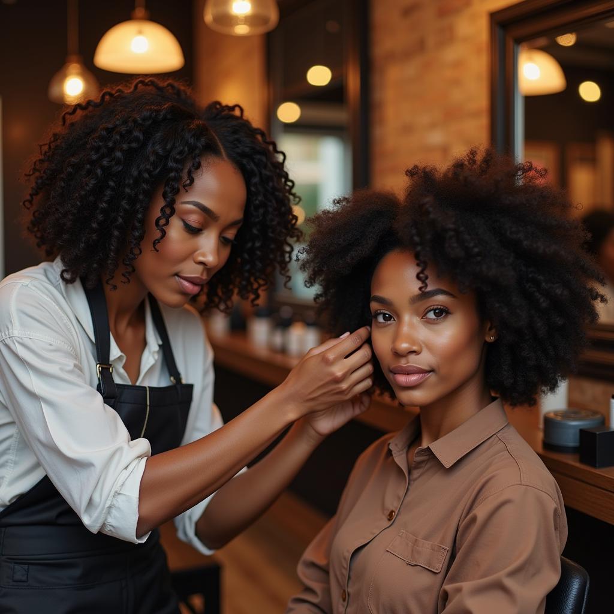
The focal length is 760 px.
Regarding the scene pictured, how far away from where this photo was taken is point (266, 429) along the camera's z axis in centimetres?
127

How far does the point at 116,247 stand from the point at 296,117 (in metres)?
2.67

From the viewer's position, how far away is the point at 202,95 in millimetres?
5629

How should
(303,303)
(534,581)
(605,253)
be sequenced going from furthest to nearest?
(303,303), (605,253), (534,581)

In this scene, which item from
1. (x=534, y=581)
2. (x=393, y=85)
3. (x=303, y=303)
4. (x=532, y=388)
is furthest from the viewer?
(x=303, y=303)

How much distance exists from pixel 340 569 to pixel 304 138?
2.78 m

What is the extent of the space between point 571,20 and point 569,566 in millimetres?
1524

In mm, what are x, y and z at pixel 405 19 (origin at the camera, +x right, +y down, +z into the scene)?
(378, -1103, 2910)

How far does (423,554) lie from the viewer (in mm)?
1178

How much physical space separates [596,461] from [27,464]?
39.9 inches

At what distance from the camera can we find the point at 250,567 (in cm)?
319

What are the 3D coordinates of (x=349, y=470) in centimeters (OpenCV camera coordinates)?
(18, 71, 326)

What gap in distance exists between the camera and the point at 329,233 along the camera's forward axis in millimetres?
1403

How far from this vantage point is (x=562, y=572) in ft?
3.59

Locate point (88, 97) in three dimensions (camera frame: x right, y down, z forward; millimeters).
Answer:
(-457, -438, 1585)

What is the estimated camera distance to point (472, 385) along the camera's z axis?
4.43ft

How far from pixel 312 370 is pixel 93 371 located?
433 millimetres

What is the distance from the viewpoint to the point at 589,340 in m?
1.36

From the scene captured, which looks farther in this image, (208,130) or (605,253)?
(605,253)

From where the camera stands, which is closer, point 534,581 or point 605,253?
point 534,581

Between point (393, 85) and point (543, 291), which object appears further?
point (393, 85)

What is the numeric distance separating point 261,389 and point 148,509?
269 centimetres

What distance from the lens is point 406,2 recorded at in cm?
290
